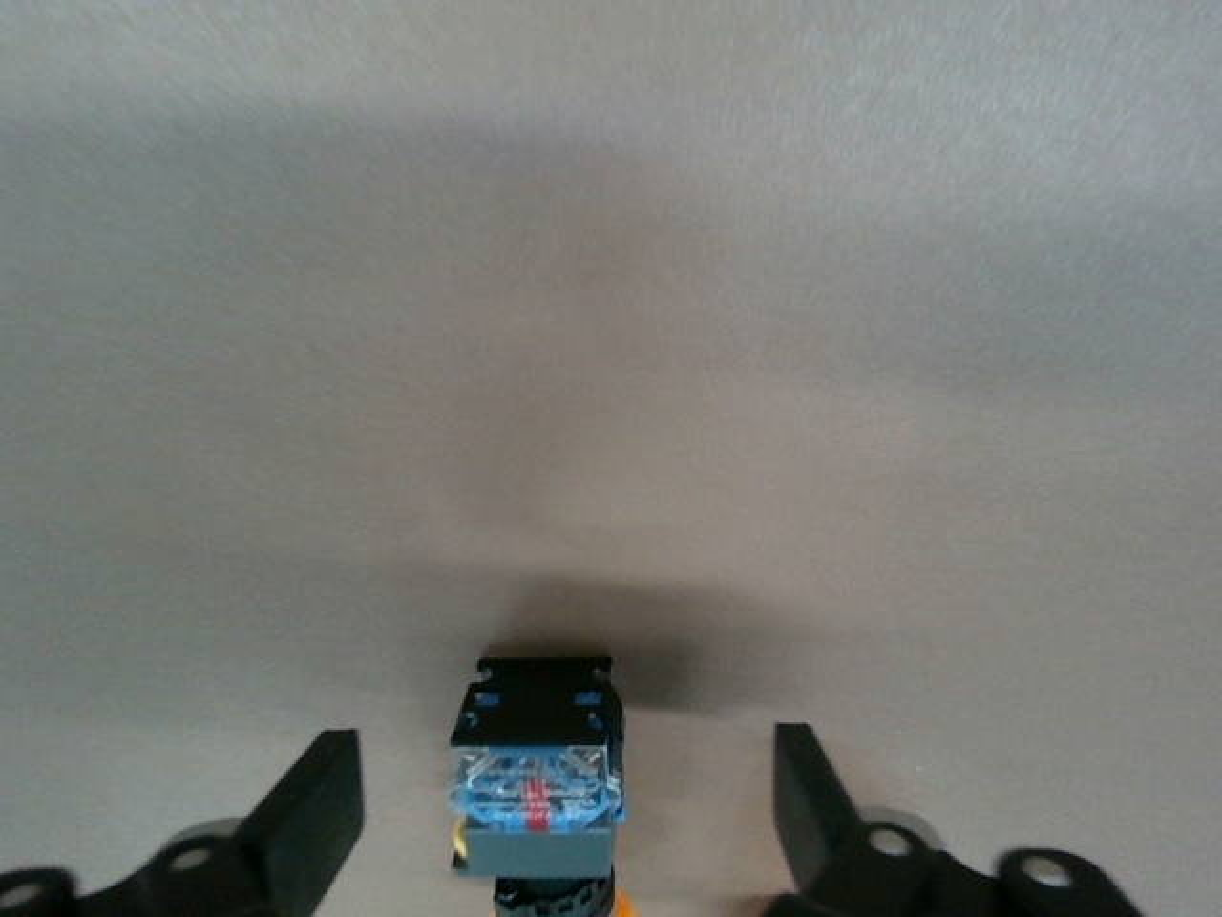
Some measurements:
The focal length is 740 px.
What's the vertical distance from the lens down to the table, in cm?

The camera is at 14.0 cm.

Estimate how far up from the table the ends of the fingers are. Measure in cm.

The tips are 1.6 cm up.

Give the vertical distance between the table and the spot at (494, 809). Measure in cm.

Its height is 2.8 cm.

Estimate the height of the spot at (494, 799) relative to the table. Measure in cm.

It's 2.8 cm up.

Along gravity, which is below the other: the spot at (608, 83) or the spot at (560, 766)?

The spot at (608, 83) is lower.

